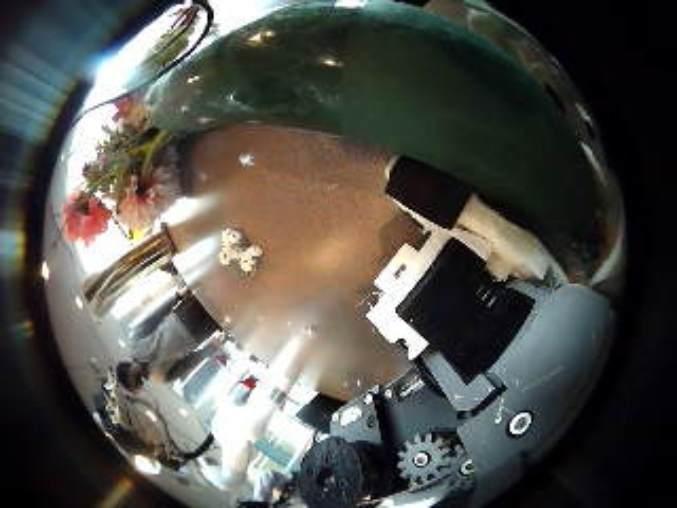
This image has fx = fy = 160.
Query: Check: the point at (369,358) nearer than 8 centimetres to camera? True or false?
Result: False
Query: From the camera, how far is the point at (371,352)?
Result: Roughly 11.2 centimetres
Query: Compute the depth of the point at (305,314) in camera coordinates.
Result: Roughly 12.2 centimetres
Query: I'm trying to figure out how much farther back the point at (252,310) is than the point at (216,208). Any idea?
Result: Roughly 6.7 centimetres
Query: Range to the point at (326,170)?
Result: Roughly 6.1 centimetres
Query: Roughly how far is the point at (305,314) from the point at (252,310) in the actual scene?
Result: Roughly 9.6 centimetres
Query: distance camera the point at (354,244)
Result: Roughly 7.3 centimetres
